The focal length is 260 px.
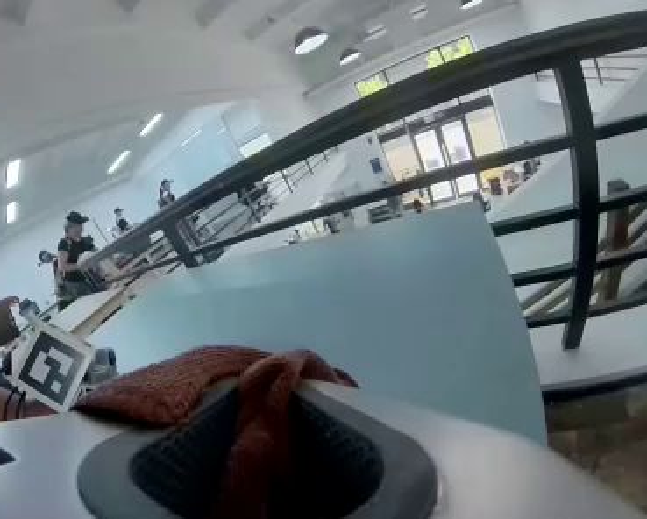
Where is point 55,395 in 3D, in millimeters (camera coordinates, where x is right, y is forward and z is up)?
(-218, 139, -122)

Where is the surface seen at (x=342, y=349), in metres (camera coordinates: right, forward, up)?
(0.028, 0.349, -0.119)

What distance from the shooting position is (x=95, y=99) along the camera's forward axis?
189.5 centimetres

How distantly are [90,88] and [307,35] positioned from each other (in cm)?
285.9

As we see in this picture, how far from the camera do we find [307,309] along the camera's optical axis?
454 mm

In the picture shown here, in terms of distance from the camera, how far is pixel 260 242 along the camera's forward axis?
3.825 m

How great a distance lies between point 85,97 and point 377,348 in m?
3.418

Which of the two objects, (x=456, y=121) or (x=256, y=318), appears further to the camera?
(x=456, y=121)

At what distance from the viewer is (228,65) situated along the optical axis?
3874 mm

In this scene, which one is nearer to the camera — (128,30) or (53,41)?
(53,41)

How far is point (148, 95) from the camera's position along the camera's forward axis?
2.506m

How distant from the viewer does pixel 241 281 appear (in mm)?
655

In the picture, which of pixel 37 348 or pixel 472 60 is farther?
pixel 472 60

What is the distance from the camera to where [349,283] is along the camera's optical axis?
0.476m

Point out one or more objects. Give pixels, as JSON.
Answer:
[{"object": "dark railing", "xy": [581, 188]}]

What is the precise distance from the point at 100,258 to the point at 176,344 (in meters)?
1.542

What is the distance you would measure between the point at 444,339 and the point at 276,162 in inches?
23.50

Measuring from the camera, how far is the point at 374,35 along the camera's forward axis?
521.4cm
